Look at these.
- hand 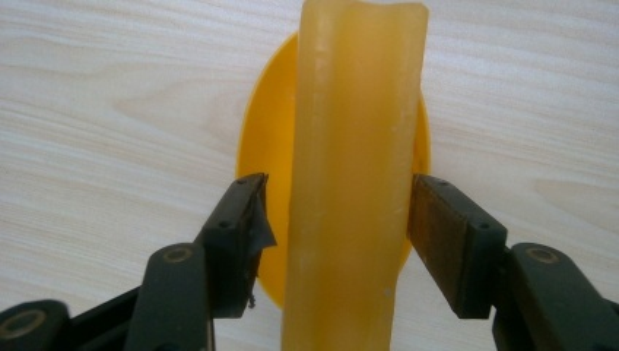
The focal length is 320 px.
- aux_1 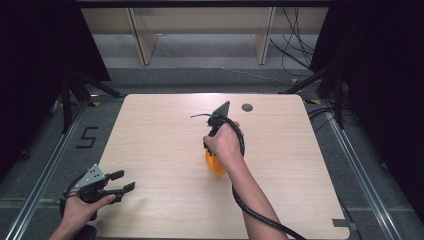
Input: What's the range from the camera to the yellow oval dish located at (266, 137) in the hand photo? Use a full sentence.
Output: The yellow oval dish located at (266, 137) in the hand photo sits 15cm from the camera.
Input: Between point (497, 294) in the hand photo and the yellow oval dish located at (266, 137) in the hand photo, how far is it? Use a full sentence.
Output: The vector from the yellow oval dish located at (266, 137) in the hand photo to point (497, 294) in the hand photo has a length of 11cm.
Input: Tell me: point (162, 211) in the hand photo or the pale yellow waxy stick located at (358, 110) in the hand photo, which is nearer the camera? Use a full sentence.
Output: From the camera's viewpoint, the closer of point (162, 211) in the hand photo and the pale yellow waxy stick located at (358, 110) in the hand photo is the pale yellow waxy stick located at (358, 110) in the hand photo.
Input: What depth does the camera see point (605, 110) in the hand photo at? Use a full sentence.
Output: The distance from the camera to point (605, 110) in the hand photo is 16cm.
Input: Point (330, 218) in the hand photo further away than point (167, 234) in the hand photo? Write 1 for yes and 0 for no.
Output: 0
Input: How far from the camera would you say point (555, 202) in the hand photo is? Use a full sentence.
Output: Along the camera's viewing axis, point (555, 202) in the hand photo is 17cm out.
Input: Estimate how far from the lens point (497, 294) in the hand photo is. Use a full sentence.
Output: Along the camera's viewing axis, point (497, 294) in the hand photo is 7cm out.
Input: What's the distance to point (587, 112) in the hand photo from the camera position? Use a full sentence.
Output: The distance from the camera to point (587, 112) in the hand photo is 16cm.
